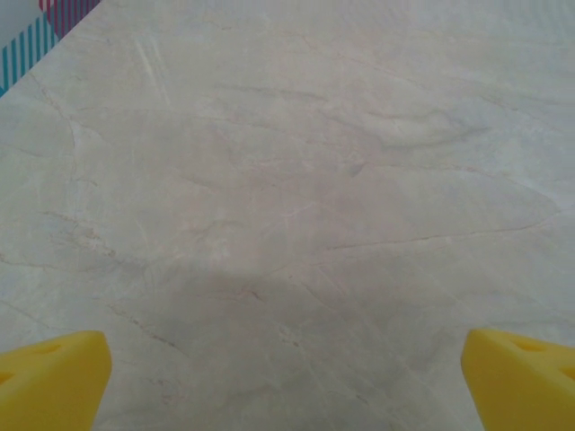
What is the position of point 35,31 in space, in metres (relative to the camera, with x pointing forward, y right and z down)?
(0.335, -0.237, -0.178)

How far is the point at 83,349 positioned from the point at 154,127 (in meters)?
0.168

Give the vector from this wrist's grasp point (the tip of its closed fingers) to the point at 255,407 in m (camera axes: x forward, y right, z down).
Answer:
(0.040, -0.011, 0.037)

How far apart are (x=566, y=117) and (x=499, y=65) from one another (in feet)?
0.189

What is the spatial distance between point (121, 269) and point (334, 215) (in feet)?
0.351

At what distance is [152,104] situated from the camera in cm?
23.4

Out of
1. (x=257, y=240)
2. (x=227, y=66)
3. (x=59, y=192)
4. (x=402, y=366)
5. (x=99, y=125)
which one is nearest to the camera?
(x=402, y=366)

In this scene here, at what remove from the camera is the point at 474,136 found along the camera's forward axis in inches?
8.02

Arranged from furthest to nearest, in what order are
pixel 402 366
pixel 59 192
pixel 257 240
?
pixel 59 192 → pixel 257 240 → pixel 402 366

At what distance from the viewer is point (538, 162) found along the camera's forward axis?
190 millimetres

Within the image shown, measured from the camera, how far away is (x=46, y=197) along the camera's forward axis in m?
0.195

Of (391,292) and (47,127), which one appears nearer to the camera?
(391,292)

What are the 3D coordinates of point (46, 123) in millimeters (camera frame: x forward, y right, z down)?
(230, -155, -61)

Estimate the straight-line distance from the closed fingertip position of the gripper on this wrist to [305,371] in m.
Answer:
0.054

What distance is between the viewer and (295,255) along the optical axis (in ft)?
0.550

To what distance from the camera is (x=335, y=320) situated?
0.150 meters

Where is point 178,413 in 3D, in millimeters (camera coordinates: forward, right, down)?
(133, -40, 75)

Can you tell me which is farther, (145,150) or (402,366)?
(145,150)

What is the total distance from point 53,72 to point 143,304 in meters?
0.211

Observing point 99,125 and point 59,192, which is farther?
point 99,125

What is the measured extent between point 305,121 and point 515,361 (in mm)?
173

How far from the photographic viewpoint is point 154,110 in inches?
9.07

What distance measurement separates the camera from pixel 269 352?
5.66 inches

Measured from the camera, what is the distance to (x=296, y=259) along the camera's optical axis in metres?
0.166

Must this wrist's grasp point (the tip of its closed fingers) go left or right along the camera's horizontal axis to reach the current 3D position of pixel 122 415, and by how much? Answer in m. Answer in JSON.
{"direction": "left", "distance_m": 0.062}

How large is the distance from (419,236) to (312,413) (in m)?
0.093

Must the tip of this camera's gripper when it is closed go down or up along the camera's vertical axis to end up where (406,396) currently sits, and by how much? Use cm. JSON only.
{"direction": "down", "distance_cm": 3.3}
